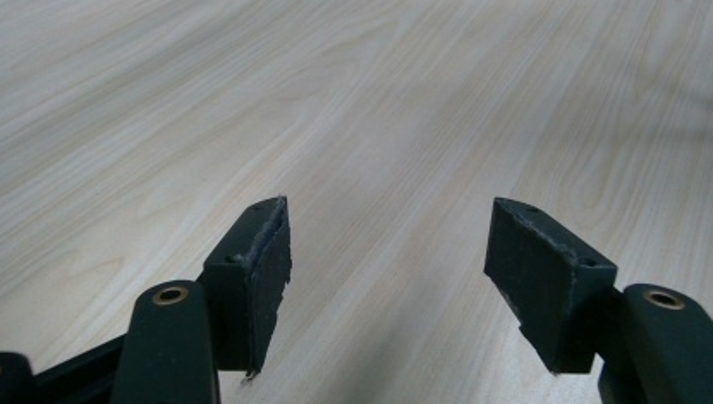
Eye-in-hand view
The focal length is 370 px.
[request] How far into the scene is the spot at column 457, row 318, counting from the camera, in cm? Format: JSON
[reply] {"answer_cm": 15.4}
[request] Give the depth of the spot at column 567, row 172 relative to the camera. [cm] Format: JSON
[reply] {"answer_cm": 19.8}
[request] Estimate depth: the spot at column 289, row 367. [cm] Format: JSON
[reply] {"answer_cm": 14.3}
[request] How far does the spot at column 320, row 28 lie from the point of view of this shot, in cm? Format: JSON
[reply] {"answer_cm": 27.5}
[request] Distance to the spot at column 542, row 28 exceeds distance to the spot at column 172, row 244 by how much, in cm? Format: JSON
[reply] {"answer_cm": 10.3}
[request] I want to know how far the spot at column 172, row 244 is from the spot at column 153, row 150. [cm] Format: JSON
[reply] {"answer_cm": 6.5}
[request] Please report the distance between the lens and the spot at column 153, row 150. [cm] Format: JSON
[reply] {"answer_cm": 20.7}
